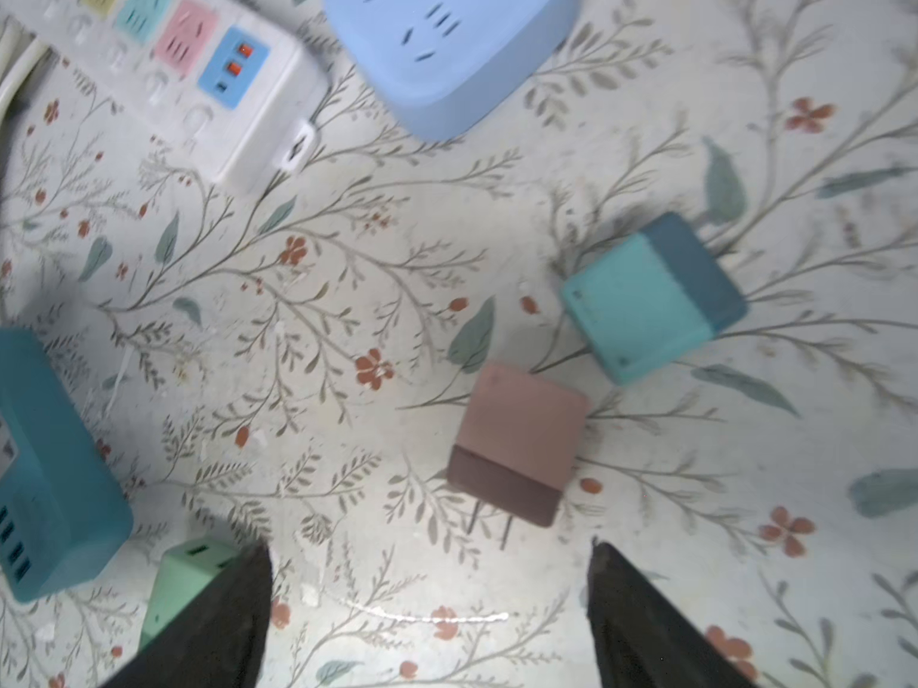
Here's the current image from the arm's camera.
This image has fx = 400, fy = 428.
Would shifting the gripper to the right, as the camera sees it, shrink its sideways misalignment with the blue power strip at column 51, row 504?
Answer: no
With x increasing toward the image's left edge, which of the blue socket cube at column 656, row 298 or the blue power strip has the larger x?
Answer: the blue power strip
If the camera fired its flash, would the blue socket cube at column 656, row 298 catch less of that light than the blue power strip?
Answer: no
